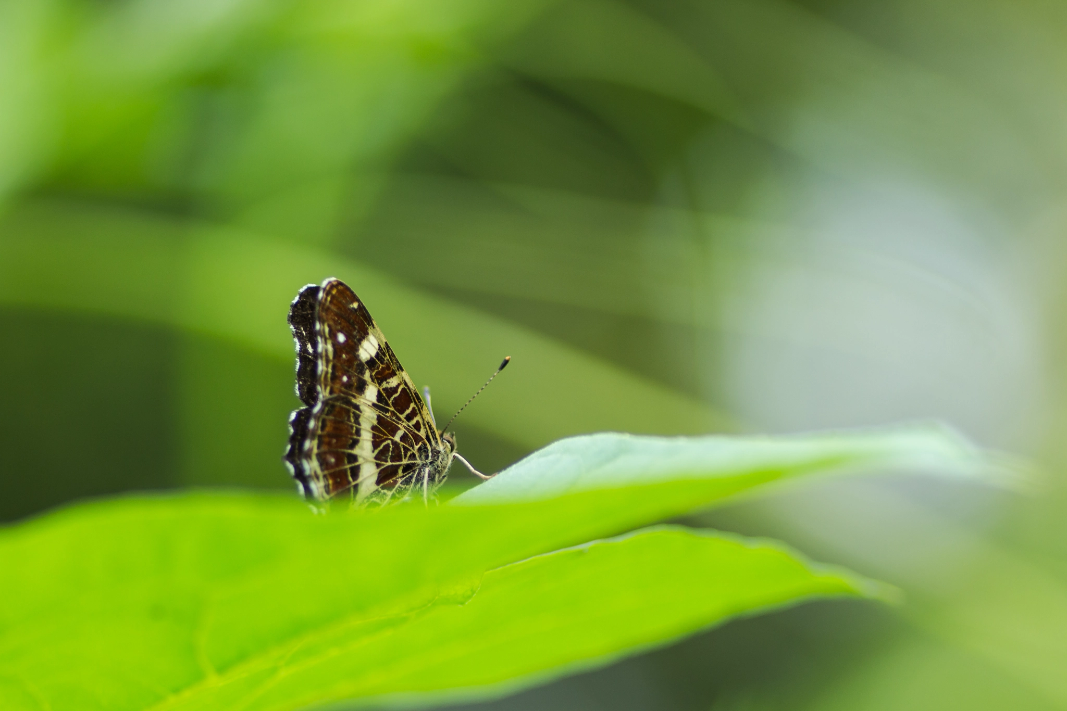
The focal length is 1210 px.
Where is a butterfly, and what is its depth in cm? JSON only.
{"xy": [359, 408], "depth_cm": 12.1}
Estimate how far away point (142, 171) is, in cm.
16.9
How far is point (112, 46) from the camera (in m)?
0.149
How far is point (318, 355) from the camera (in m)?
0.116
